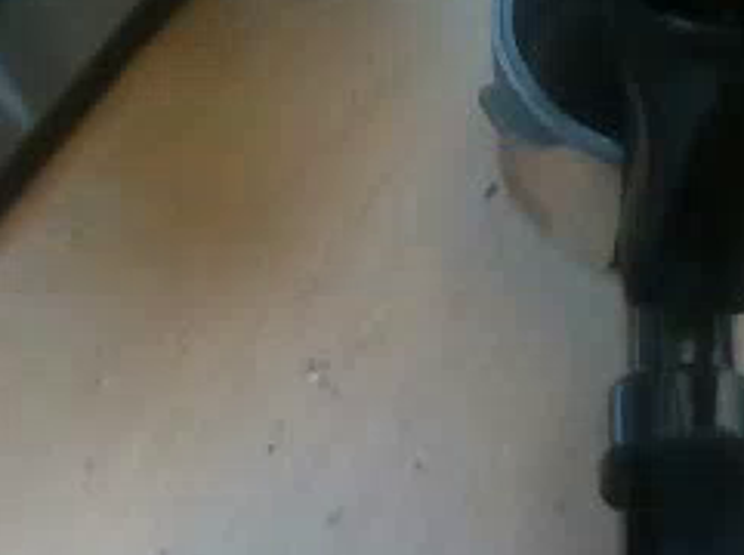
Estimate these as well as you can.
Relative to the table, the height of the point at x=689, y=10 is 151 mm.
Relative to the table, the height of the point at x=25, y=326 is 0 mm.
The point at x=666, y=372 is 93 mm above the table.
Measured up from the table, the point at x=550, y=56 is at 94 mm.
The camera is 320 mm above the table.
